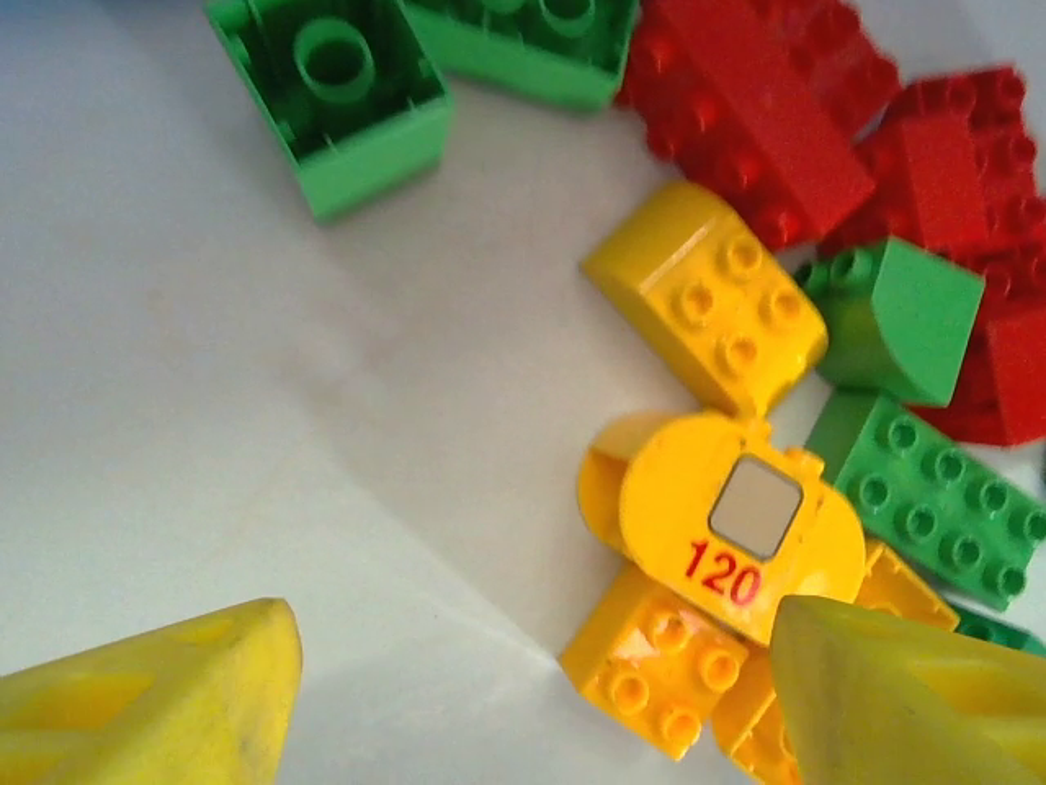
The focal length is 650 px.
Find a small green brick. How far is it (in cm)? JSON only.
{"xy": [920, 494], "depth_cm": 16.3}
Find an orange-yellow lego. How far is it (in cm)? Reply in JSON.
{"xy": [683, 270], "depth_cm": 14.9}
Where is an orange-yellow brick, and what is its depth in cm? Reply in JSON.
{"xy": [651, 661], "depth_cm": 14.8}
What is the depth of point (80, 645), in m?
0.141
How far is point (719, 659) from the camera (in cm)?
15.0
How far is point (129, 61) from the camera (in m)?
0.143
